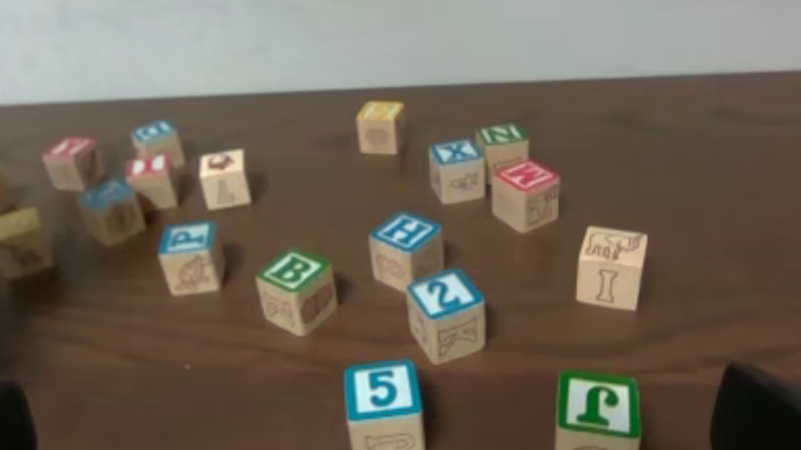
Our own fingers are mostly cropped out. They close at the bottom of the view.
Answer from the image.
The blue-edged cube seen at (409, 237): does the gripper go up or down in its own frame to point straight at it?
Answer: The gripper should go down.
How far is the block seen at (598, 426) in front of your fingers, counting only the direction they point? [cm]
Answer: Close to 12.0 cm.
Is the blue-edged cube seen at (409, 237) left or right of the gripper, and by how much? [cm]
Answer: 2.6 cm right, more or less.
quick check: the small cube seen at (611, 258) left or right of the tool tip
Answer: Easy: right.
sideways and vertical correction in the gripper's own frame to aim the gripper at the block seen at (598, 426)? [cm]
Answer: You'd move 8.9 cm right and 11.3 cm down.
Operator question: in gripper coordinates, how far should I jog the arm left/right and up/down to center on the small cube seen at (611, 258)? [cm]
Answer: Go 12.3 cm right and 9.7 cm down.
